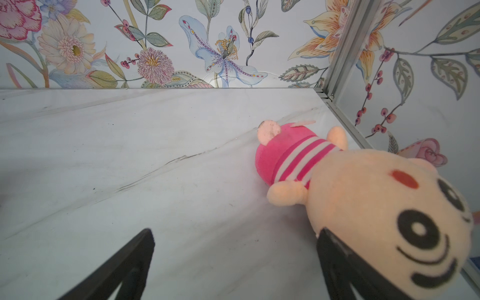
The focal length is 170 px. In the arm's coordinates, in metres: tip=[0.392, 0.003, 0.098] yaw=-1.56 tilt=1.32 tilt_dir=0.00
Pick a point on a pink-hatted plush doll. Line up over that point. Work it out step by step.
Pink-hatted plush doll: at (380, 197)
Spot straight below the gripper: (230, 279)
Error right in the image ≈ 0.104 m
Error up in the image ≈ 0.025 m
Image right, in the arm's axes = (cos(yaw), sin(yaw)) = (cos(-1.56), sin(-1.56)) = (0.011, -1.000)
Image up, in the arm's axes = (-sin(yaw), cos(yaw)) = (1.000, 0.011)
Move = error right × image right + error up × image up = 0.104 × (0.011, -1.000) + 0.025 × (1.000, 0.011) = (0.026, -0.104) m
New position = tip + move = (0.392, 0.003) + (0.026, -0.104) = (0.418, -0.101) m
Distance to move = √(0.026² + (-0.104)²) = 0.107 m
Lined up before moving (within 0.02 m)? 0.107 ≥ 0.02, so no
